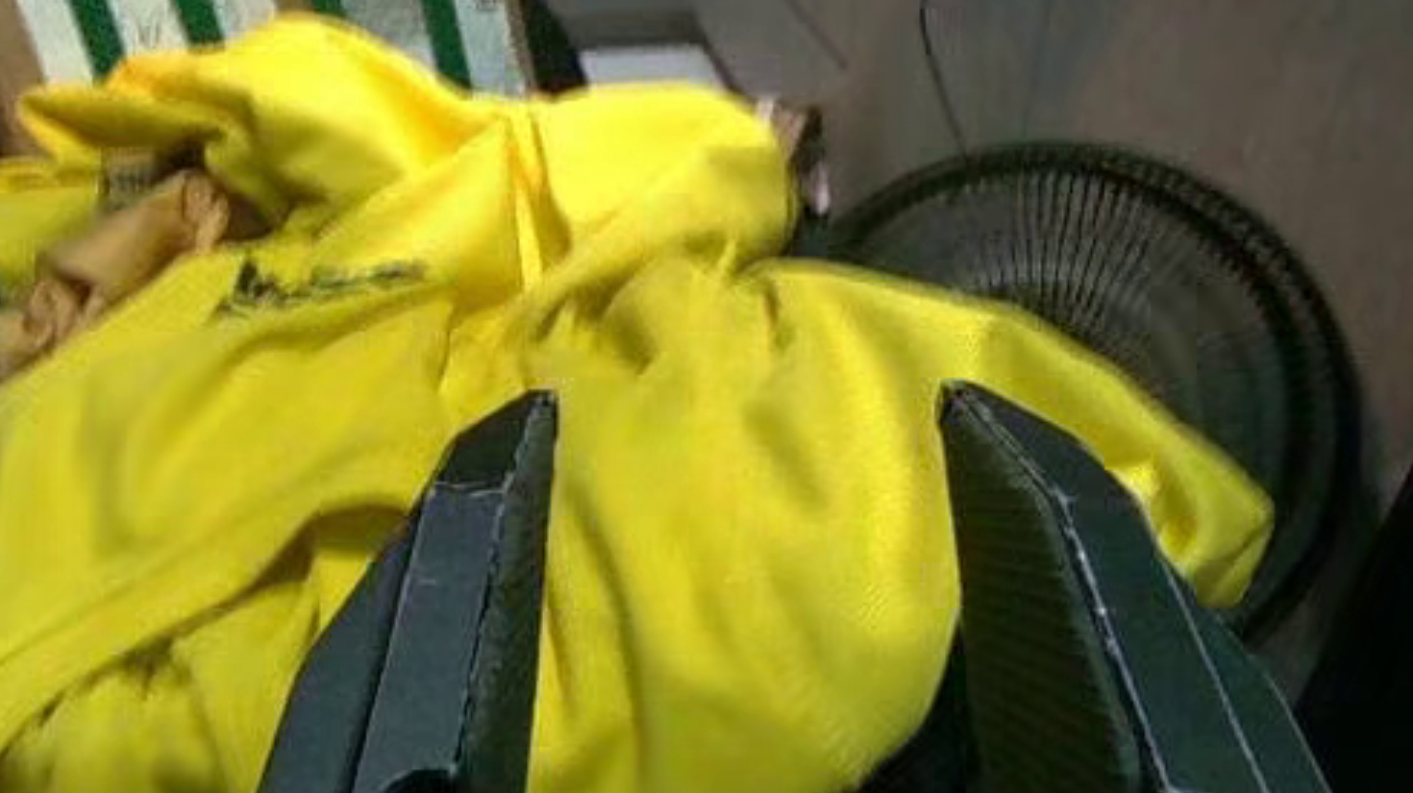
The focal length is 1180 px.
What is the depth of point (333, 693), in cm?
7.4
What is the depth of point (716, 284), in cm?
31.7
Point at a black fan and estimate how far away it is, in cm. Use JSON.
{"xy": [1100, 240], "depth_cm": 66.4}
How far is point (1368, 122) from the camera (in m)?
0.639
